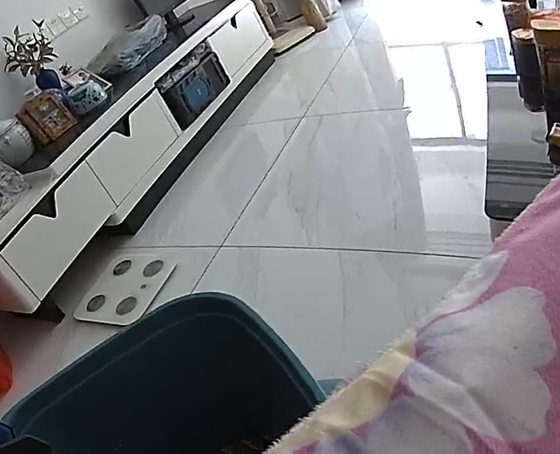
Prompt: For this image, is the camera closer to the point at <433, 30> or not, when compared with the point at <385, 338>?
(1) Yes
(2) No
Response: 2

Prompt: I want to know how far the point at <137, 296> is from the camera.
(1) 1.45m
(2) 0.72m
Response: 1

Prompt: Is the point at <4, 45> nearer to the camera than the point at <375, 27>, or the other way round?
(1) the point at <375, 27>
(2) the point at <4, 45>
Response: 2

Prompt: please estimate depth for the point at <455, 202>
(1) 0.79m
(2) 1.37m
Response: 2

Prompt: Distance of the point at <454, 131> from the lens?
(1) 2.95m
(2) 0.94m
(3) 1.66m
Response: 3

